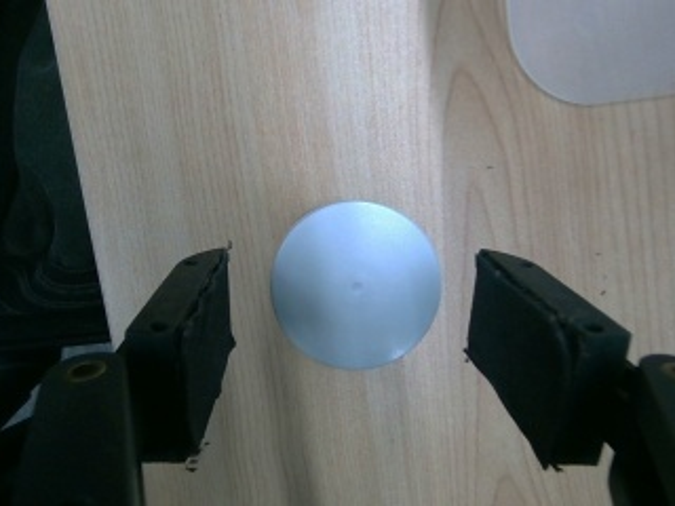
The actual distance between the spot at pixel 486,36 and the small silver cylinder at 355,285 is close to 94 millimetres.
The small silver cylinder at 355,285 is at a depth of 144 millimetres.
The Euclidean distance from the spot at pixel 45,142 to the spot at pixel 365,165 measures 177 millimetres.
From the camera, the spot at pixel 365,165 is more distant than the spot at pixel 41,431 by 102 millimetres.
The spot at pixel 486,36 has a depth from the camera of 155 millimetres.
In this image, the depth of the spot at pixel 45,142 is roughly 226 millimetres.
